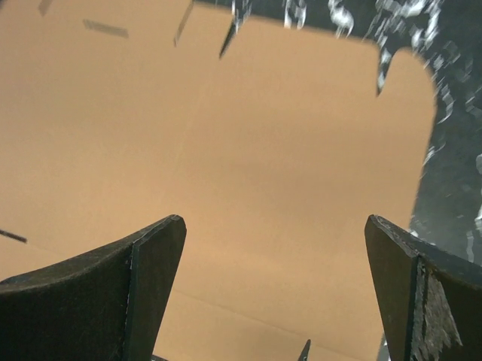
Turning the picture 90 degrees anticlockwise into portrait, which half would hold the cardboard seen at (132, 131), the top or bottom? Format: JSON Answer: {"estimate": "bottom"}
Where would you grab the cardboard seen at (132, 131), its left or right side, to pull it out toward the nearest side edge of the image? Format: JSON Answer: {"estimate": "left"}
